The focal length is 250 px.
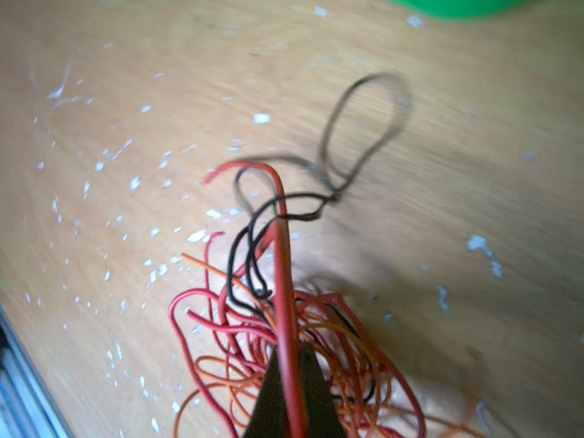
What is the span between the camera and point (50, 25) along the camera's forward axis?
0.794ft

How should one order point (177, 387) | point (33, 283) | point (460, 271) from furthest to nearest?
point (33, 283) → point (177, 387) → point (460, 271)

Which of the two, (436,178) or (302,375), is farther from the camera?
(436,178)

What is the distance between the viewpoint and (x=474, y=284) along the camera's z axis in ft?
0.33

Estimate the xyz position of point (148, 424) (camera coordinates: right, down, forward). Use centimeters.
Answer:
(-10.8, 14.4, 18.6)

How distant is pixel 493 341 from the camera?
97 millimetres

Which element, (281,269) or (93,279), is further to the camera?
(93,279)

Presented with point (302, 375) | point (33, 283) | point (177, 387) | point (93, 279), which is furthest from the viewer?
point (33, 283)

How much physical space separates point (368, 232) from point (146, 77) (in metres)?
0.19

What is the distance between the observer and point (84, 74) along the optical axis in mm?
217

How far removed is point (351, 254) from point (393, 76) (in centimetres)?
7.9

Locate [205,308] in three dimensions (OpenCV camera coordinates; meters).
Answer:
(-0.056, 0.054, 0.161)

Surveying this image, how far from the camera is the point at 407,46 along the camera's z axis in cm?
10.8

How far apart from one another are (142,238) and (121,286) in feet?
0.15

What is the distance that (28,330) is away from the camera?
10.58 inches

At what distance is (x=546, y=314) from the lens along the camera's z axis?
91 millimetres

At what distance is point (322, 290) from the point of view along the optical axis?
12.7cm

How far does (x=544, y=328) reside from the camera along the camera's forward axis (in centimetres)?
9.1

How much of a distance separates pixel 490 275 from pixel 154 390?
0.727 feet

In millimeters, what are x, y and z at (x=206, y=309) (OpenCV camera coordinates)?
(-55, 55, 160)

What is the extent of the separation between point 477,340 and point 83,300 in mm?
291

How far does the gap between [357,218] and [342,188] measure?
0.051ft
